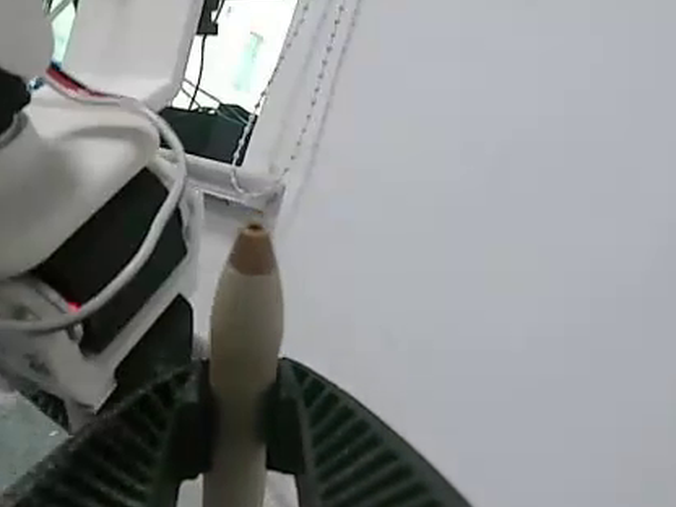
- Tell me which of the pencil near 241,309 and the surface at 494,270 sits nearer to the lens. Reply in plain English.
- In the comparison between the pencil near 241,309 and the surface at 494,270, the closer to the camera is the pencil near 241,309.
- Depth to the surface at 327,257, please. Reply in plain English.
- The camera's distance to the surface at 327,257 comes out to 61.0 cm.
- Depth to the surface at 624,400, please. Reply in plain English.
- The distance from the camera to the surface at 624,400 is 44.7 cm.
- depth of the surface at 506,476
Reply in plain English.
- The distance from the camera to the surface at 506,476 is 48.0 cm.
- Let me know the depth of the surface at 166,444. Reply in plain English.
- Judging by eye, the surface at 166,444 is 10.3 cm from the camera.
